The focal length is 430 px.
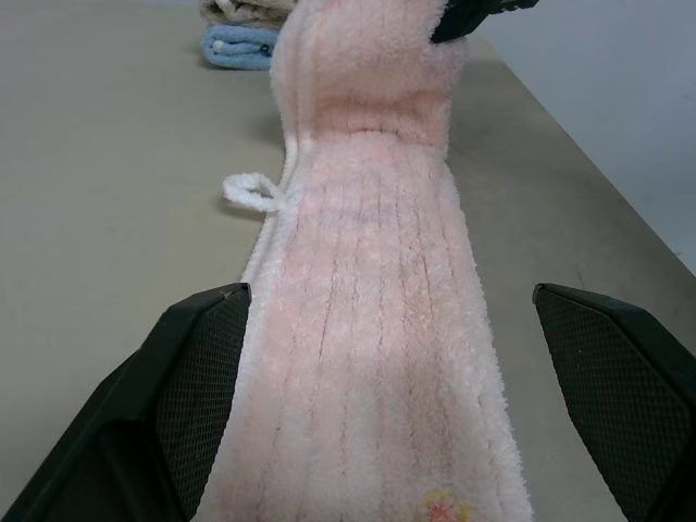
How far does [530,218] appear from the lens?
25.5 centimetres

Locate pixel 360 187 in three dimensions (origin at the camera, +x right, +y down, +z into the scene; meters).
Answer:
(0.007, -0.042, 0.241)

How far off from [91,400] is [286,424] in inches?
3.20

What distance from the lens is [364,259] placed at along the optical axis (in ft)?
0.639

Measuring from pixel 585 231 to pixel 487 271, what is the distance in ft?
0.270

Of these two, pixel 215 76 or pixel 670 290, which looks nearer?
pixel 670 290

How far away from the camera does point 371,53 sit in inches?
9.64

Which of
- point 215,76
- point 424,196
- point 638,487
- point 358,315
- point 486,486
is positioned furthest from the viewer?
point 215,76

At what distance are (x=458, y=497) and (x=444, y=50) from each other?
0.231 meters

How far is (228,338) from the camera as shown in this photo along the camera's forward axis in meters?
0.089

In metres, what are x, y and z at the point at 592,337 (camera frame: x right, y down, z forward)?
(0.046, 0.014, 0.080)

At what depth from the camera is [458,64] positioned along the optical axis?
258 mm

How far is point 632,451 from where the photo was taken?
68 millimetres

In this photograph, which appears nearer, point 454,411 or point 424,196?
point 454,411

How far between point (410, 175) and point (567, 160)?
143mm

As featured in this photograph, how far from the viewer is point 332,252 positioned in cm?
19.9

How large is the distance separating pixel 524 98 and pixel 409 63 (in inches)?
8.44

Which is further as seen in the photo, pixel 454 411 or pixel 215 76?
pixel 215 76

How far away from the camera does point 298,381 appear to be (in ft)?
0.485

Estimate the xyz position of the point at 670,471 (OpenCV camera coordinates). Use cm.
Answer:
(4.6, 3.0, 6.0)

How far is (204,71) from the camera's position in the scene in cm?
41.6

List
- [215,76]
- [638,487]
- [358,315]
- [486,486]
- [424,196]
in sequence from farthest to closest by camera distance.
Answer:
[215,76] > [424,196] > [358,315] > [486,486] > [638,487]

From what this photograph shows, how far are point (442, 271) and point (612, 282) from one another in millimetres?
97
